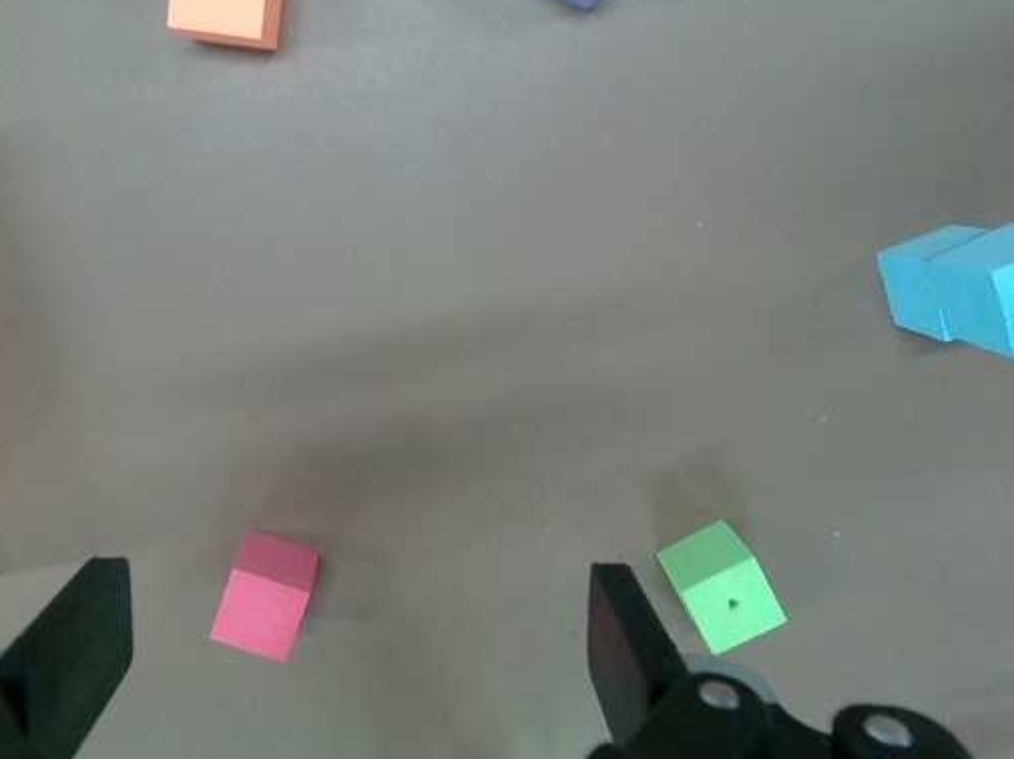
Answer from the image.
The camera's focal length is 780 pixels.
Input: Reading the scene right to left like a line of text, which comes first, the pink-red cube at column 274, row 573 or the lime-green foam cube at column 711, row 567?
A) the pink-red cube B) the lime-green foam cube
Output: B
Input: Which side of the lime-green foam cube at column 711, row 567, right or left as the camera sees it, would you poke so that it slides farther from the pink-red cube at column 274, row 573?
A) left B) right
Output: A
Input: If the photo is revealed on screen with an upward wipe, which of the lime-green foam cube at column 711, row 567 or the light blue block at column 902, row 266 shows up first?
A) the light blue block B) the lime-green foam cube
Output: B
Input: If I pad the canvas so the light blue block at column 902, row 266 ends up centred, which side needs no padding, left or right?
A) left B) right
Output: A
